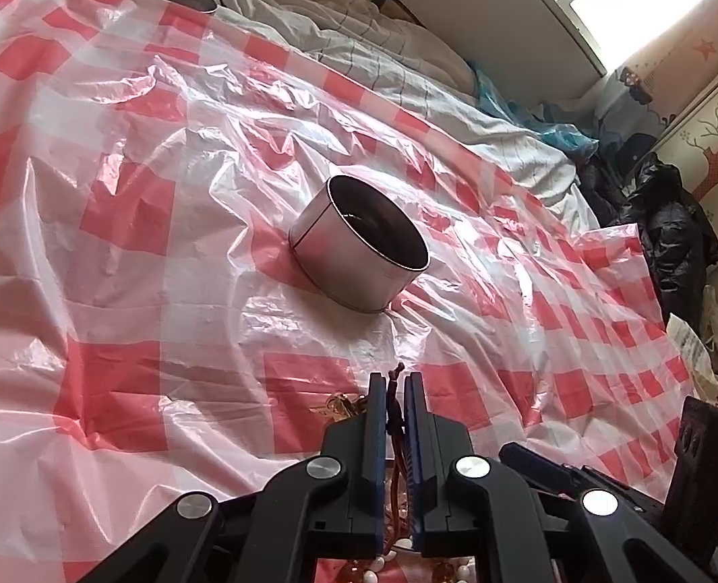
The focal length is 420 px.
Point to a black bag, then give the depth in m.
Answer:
[668, 227], 0.863 m

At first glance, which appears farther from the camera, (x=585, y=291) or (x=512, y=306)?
(x=585, y=291)

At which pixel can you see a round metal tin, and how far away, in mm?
(358, 247), 269 mm

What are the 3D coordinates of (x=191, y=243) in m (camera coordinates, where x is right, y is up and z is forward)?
(-0.097, 0.027, 0.226)

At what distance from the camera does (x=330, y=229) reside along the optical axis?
0.899 feet

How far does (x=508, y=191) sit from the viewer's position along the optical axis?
698 mm

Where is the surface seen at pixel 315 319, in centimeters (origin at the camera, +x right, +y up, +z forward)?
(-2.7, -1.7, 25.9)

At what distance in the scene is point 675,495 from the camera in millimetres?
149

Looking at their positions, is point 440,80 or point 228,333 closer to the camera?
point 228,333

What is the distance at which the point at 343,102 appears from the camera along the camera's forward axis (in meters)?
0.49

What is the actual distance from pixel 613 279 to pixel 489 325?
615 millimetres

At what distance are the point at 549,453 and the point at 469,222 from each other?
32.1 cm

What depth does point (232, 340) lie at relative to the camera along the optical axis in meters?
0.21

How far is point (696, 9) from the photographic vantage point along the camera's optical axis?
2.666ft

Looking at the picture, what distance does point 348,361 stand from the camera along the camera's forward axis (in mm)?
250

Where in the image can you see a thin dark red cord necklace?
[392, 416]

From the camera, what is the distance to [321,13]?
2.157ft

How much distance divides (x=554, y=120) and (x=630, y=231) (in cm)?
59.8

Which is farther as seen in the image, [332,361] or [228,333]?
[332,361]

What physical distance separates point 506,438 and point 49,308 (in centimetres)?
30.2
